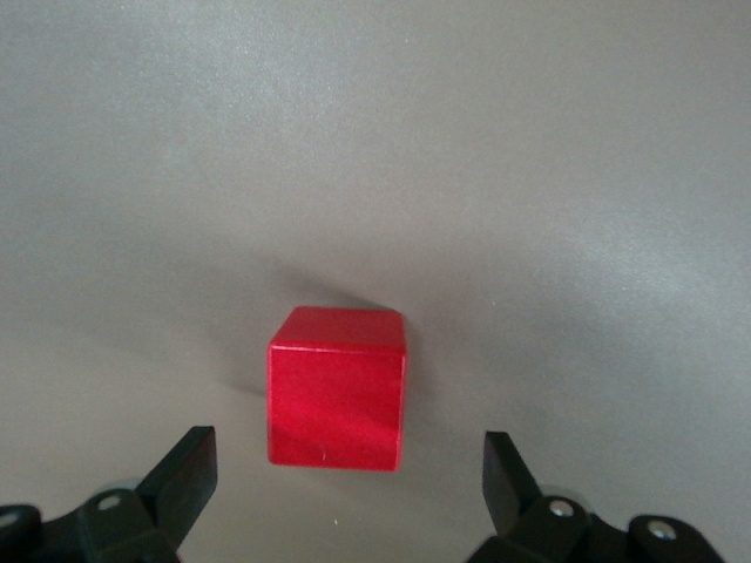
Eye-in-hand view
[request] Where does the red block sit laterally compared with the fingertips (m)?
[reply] left 0.004 m
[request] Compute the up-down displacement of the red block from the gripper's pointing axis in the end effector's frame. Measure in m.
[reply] up 0.038 m
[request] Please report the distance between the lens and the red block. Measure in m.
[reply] 0.154 m
